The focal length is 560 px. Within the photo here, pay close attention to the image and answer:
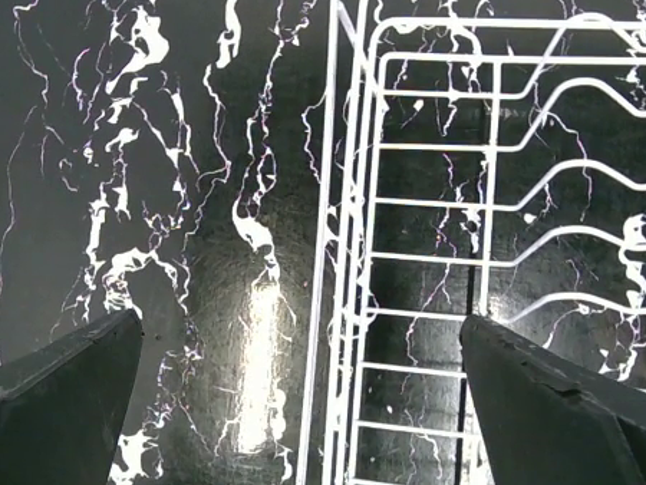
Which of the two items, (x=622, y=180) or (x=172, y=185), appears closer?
(x=622, y=180)

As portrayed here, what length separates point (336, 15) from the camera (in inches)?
8.67

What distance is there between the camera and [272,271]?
32.9 cm

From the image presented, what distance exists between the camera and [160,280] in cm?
33.6

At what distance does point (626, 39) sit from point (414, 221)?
15.6cm

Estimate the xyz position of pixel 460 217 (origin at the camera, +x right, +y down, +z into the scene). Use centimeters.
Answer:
(7.7, -1.4, 32.0)

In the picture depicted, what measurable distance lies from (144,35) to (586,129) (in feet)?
0.889

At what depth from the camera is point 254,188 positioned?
1.099 feet

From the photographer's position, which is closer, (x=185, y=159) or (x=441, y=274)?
(x=441, y=274)

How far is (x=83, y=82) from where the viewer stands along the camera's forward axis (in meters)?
0.354

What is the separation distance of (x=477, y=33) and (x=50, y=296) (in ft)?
0.992

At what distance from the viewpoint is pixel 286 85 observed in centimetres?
33.8

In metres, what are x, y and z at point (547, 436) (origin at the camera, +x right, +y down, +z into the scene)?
(0.040, 0.035, 0.099)

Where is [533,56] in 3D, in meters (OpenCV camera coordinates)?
(0.113, -0.100, 0.305)

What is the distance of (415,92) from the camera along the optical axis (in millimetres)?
326

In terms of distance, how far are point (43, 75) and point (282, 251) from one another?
195 mm

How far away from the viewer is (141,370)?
33.3 centimetres

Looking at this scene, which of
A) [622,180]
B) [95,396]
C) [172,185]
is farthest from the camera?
[172,185]

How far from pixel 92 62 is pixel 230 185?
123 mm

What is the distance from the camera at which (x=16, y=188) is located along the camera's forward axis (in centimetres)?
35.3

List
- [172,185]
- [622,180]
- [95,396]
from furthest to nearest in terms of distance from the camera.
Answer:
[172,185]
[622,180]
[95,396]

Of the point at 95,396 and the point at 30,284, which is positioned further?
the point at 30,284

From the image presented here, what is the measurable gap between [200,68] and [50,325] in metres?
0.185
